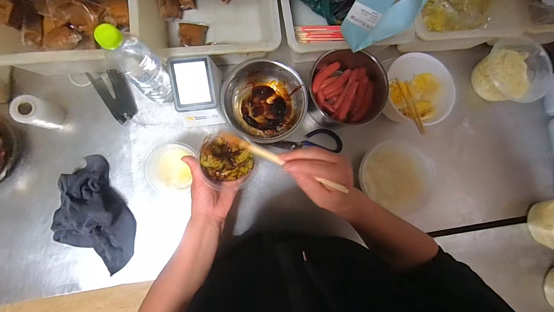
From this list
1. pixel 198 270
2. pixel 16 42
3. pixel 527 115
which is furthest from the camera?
pixel 527 115

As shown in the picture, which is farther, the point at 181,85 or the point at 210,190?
the point at 181,85

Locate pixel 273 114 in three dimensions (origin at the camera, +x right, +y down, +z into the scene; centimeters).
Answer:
(-1.0, -10.2, 57.3)

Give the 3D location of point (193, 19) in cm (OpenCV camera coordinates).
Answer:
(-20.0, -32.7, 56.8)

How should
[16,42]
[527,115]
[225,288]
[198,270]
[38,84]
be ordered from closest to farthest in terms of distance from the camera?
[225,288] → [198,270] → [16,42] → [38,84] → [527,115]

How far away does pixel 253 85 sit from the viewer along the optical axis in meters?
0.57

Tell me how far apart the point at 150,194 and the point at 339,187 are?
1.389 ft

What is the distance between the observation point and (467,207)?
615 mm

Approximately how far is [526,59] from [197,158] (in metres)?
0.83

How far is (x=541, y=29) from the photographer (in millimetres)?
596

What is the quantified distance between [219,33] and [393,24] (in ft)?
1.30

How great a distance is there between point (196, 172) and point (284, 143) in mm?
232

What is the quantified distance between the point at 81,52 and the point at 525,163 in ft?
3.74

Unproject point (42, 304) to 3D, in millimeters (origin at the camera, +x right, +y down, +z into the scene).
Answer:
(-1113, 703, 1124)

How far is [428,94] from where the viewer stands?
579 mm

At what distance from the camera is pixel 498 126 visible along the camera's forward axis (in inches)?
28.35

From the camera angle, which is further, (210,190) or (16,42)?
(16,42)

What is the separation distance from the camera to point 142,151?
538 mm

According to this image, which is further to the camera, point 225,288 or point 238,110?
point 238,110

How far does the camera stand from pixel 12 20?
46.3 centimetres

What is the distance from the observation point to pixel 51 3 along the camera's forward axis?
1.519ft

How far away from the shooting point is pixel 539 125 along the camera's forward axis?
2.134ft

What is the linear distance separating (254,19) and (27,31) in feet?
1.55
